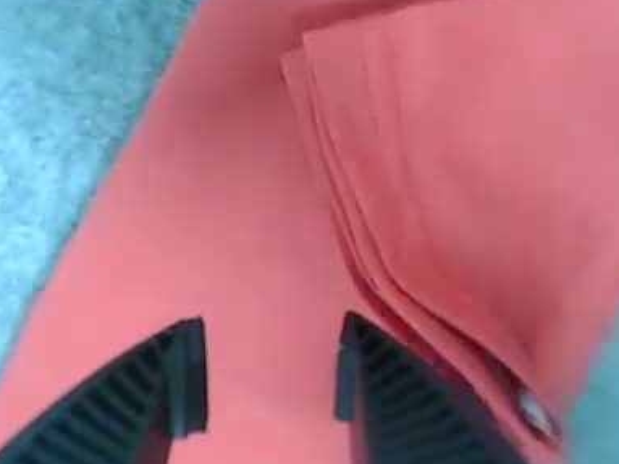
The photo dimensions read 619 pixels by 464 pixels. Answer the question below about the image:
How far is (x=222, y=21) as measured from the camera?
0.183 meters

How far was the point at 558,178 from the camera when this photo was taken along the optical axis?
7.40 inches

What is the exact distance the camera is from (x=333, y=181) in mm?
191

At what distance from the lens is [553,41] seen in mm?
180

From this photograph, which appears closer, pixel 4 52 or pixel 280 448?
pixel 4 52

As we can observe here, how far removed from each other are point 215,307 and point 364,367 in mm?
92

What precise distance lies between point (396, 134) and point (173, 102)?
59 mm

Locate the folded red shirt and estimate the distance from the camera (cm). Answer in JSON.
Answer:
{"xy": [495, 117], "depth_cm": 18.5}

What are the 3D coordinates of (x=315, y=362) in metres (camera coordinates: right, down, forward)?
(0.002, 0.037, 0.205)

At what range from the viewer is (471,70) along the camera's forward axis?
0.599 ft

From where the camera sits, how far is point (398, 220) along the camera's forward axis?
0.193m

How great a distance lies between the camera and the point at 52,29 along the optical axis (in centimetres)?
18.7

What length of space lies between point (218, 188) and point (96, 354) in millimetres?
63

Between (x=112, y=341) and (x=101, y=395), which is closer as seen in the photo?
(x=101, y=395)

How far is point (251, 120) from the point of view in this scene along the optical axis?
189 millimetres

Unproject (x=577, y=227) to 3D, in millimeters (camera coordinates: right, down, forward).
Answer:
(67, -1, 191)

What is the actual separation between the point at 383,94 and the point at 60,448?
0.122 metres

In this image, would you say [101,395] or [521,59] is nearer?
[101,395]
